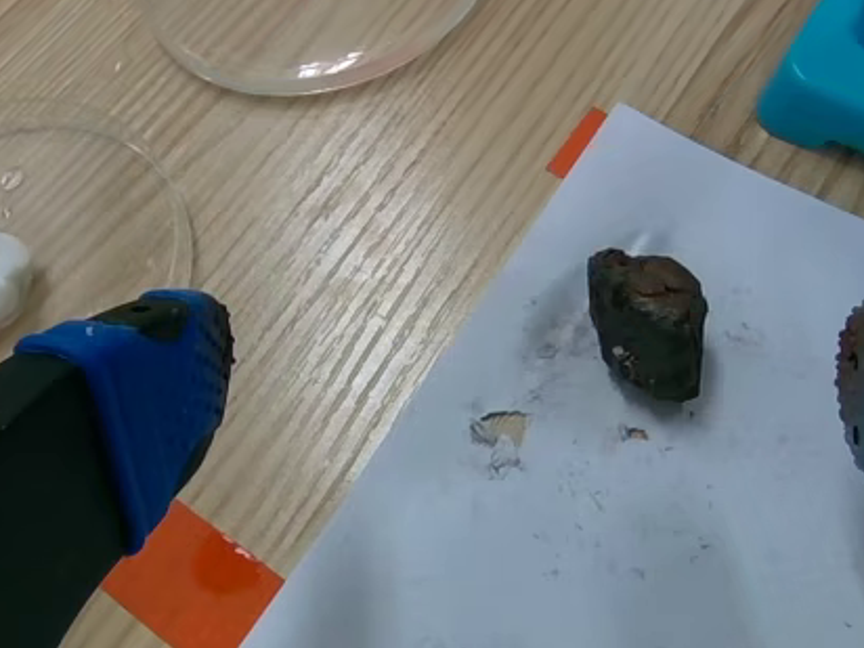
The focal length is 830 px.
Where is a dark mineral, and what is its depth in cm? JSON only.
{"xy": [646, 319], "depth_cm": 13.4}
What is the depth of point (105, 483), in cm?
8.9
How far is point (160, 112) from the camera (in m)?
0.19
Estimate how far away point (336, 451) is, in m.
0.15
